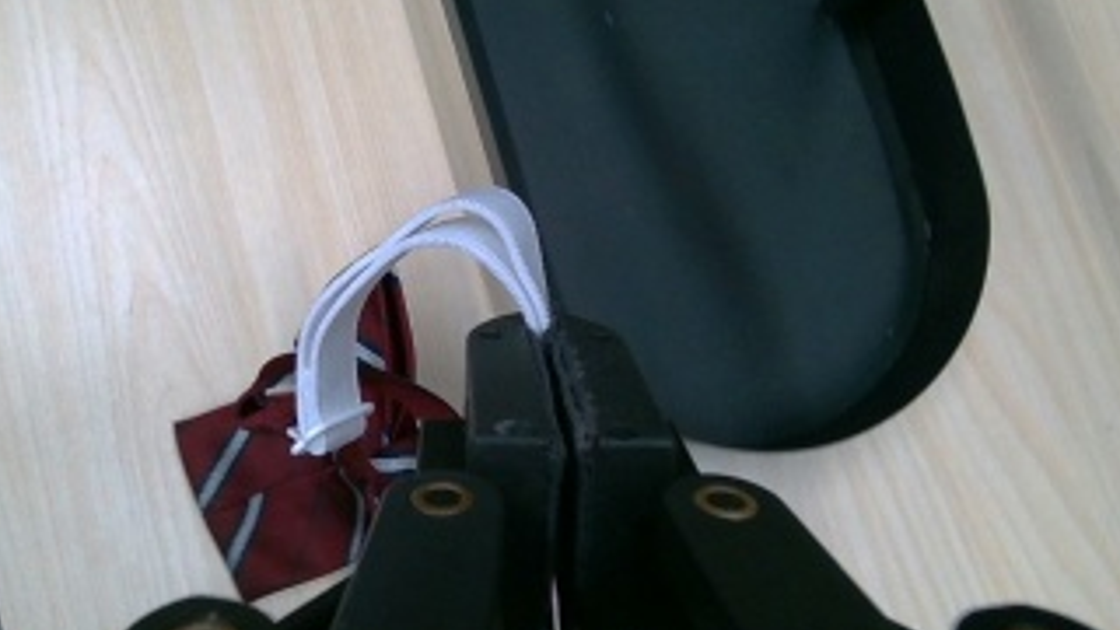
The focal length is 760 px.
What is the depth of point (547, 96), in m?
0.275
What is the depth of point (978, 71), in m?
0.291
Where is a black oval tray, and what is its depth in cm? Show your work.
Location: (701, 127)
Edge pixels: (512, 182), (969, 147)
Size in pixels = sqrt((969 - 512)^2 + (182 - 147)^2) = 458 px
Physical size ≈ 15.4 cm
Depth = focal length * physical size / size in pixels = 760 * 15.4 / 458 = 25.6 cm
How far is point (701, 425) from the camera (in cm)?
26.4
